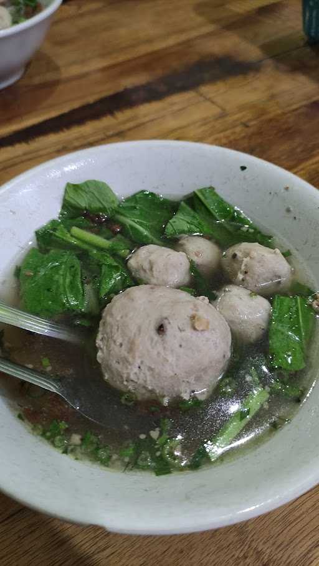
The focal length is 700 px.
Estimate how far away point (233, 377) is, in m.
0.353
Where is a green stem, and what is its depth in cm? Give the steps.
Position in the image: (230, 428)
Opposite edges: (193, 468), (265, 390)
Span in the image = sqrt((265 - 193)^2 + (468 - 390)^2) = 106 px
Actual span: about 5.1 cm
Depth = focal length * actual span / span in the image = 700 * 5.1 / 106 = 33.7 cm
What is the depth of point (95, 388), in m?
0.348
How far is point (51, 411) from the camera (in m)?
0.338
